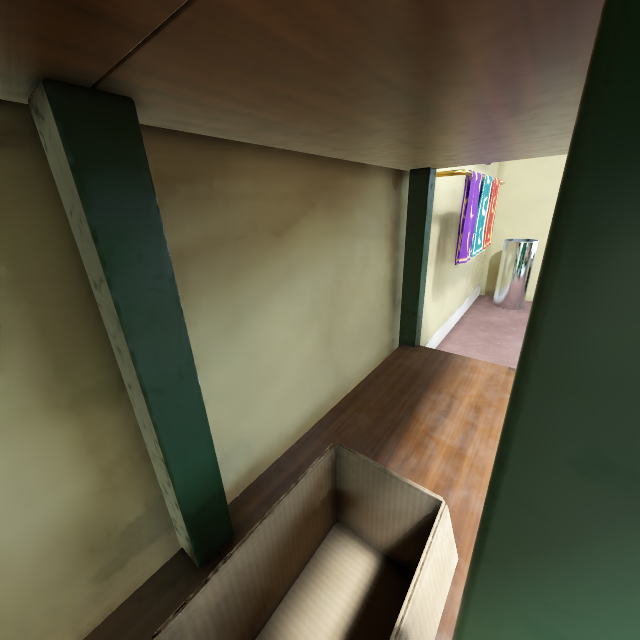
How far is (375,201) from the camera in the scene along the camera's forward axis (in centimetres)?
77.6

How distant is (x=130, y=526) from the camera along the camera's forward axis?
15.98 inches

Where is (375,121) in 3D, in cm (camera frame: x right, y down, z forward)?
(6.7, -23.9, 34.3)

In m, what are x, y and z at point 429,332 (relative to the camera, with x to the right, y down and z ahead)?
(0.560, 0.064, 1.459)

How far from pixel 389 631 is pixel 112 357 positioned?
0.460m

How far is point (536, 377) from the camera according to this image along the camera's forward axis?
0.229 feet

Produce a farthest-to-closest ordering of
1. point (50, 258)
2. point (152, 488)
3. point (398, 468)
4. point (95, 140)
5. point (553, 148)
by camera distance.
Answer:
1. point (553, 148)
2. point (398, 468)
3. point (152, 488)
4. point (50, 258)
5. point (95, 140)

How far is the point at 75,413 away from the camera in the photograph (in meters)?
0.329

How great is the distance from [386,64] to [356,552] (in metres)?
0.556

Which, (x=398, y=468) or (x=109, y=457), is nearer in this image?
(x=109, y=457)

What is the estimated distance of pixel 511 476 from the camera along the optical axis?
8.2 centimetres

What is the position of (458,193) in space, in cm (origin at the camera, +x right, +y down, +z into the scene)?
(67.7, -61.8, 139.4)

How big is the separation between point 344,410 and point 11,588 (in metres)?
0.562

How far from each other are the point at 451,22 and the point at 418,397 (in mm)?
707

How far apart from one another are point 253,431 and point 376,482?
0.945 ft

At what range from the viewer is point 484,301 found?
89.40 inches

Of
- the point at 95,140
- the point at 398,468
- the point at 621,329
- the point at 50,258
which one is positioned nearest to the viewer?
the point at 621,329

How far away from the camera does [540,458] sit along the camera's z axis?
75 millimetres

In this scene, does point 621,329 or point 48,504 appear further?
point 48,504

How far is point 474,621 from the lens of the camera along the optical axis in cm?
10.8

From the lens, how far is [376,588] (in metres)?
0.369

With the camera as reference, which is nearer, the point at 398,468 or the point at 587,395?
the point at 587,395

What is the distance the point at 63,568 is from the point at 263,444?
1.053ft
